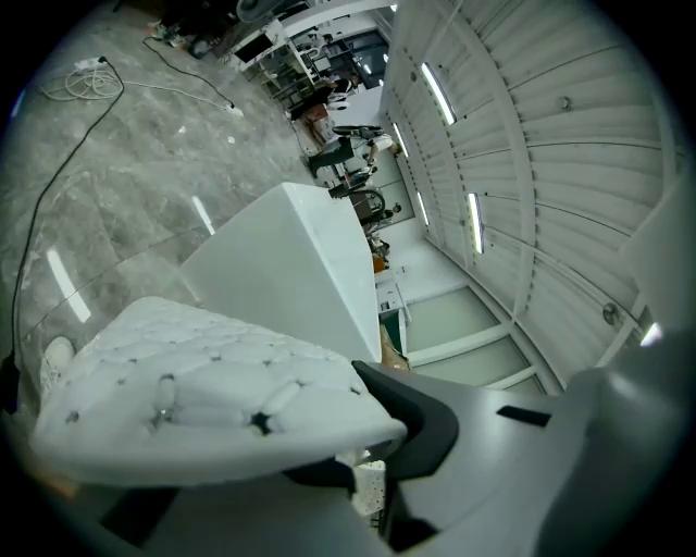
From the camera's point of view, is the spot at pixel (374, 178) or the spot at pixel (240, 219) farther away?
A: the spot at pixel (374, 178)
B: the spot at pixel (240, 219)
A
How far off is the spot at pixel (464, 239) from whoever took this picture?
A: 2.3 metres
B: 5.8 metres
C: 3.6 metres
C
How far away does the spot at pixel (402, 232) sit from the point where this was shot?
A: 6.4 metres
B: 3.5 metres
A
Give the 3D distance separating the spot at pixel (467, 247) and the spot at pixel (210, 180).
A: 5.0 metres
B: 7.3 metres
A
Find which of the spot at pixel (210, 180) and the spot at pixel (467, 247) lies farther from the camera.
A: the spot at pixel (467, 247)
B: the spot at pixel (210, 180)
A
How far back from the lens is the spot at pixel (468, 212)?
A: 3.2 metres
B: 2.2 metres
A
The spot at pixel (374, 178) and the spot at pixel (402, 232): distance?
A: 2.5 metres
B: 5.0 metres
A
